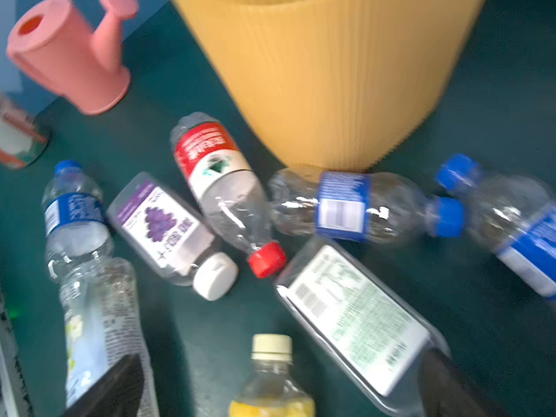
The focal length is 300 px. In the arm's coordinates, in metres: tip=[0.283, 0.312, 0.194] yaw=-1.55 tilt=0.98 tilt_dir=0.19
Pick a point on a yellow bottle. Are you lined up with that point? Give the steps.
Yellow bottle: at (273, 410)
Where the gripper would land if lowered straight down: (320, 368)
Offset right in the image ≈ -0.029 m
Offset up in the image ≈ -0.023 m
Image right, in the arm's axes = (cos(yaw), sin(yaw)) = (cos(-1.55), sin(-1.55)) = (0.021, -1.000)
Image up, in the arm's axes = (-sin(yaw), cos(yaw)) = (1.000, 0.021)
Move = offset right × image right + offset up × image up = -0.029 × (0.021, -1.000) + (-0.023) × (1.000, 0.021) = (-0.024, 0.029) m
New position = tip + move = (0.283, 0.312) + (-0.024, 0.029) = (0.259, 0.341) m
Length of the move = √((-0.024)² + 0.029²) = 0.038 m
Lined up (within 0.02 m)? 0.038 ≥ 0.02, so no
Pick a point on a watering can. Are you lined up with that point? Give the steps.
Watering can: at (69, 57)
Where the gripper would land if lowered straight down: (320, 368)
Offset right in the image ≈ -0.283 m
Offset up in the image ≈ 0.334 m
Image right, in the arm's axes = (cos(yaw), sin(yaw)) = (cos(-1.55), sin(-1.55)) = (0.021, -1.000)
Image up, in the arm's axes = (-sin(yaw), cos(yaw)) = (1.000, 0.021)
Move = offset right × image right + offset up × image up = -0.283 × (0.021, -1.000) + 0.334 × (1.000, 0.021) = (0.328, 0.290) m
New position = tip + move = (0.283, 0.312) + (0.328, 0.290) = (0.611, 0.602) m
Length of the move = √(0.328² + 0.290²) = 0.438 m
Lined up (within 0.02 m)? 0.438 ≥ 0.02, so no
